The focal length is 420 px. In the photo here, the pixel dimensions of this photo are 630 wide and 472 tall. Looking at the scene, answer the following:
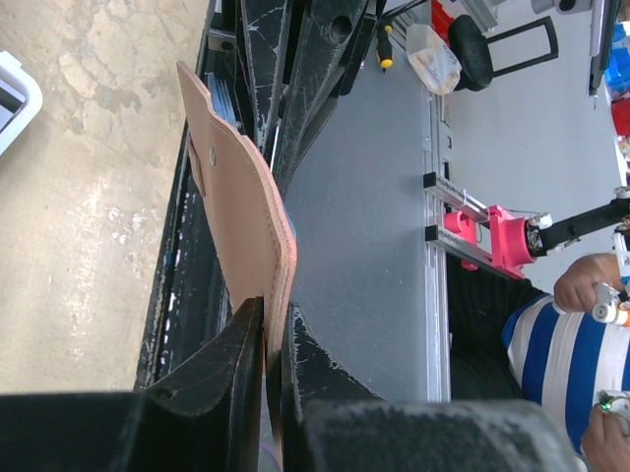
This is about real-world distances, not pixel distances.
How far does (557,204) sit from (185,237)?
2315 mm

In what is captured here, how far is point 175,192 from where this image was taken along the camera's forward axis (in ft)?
1.470

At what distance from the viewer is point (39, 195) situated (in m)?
0.347

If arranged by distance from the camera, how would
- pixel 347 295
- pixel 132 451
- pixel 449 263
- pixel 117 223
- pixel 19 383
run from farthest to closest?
pixel 449 263, pixel 347 295, pixel 117 223, pixel 19 383, pixel 132 451

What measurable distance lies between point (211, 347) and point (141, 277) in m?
0.338

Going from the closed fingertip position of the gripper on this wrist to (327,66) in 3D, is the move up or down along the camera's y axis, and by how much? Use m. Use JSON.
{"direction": "up", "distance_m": 0.091}

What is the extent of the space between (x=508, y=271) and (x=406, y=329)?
444mm

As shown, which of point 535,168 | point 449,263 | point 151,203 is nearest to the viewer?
point 151,203

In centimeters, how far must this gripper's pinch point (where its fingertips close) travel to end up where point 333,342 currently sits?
44.8

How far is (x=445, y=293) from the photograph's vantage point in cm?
83.9

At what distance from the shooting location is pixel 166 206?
43.6cm

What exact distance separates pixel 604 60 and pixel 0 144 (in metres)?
0.691

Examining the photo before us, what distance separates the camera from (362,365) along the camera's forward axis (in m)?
0.615

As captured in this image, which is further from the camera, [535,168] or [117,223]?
[535,168]

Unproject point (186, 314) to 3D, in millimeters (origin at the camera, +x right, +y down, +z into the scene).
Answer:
(-132, 80, 426)

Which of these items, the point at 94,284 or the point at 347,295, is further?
the point at 347,295

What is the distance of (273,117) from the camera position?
0.169 m

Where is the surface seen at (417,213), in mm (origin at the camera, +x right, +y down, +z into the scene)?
(195, -42, 818)

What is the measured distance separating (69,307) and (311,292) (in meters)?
0.297

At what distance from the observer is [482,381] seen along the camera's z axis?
0.939 m

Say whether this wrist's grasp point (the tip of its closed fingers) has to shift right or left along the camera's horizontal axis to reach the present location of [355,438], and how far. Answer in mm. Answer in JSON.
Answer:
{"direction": "right", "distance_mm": 18}

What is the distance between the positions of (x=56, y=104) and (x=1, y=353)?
0.217 metres

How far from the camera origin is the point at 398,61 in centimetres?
87.2

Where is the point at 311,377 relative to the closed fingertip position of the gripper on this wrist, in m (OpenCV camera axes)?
(0.014, 0.002, -0.066)

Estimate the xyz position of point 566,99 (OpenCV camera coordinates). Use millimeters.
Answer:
(1401, -760, 2410)

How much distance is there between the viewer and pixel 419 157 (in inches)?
34.19
